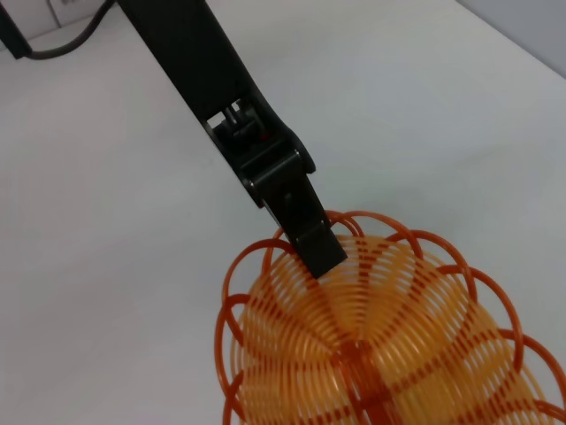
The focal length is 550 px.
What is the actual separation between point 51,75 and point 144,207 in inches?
7.56

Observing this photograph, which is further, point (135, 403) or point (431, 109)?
point (431, 109)

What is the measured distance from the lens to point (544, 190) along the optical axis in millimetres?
430

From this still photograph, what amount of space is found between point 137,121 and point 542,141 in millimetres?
345

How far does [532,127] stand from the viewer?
1.515ft

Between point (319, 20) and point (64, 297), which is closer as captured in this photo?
point (64, 297)

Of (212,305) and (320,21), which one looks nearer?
(212,305)

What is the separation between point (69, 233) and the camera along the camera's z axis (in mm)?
435

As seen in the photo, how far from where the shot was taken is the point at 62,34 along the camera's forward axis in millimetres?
614

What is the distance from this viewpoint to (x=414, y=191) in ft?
1.420

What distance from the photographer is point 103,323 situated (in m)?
0.398

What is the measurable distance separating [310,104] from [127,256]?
0.212m

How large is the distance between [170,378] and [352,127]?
0.255 metres

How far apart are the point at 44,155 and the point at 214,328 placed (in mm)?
222

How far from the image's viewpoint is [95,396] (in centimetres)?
37.7

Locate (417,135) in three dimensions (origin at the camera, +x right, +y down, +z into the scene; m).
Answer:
(0.126, -0.061, 0.467)

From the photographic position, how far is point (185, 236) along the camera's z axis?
42.8 centimetres

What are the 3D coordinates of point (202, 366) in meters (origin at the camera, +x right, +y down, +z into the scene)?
(-0.046, 0.110, 0.383)

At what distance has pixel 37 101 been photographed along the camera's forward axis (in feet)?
1.703

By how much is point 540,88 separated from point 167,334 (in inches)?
14.86

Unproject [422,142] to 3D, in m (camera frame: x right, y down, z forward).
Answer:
(0.129, -0.054, 0.462)
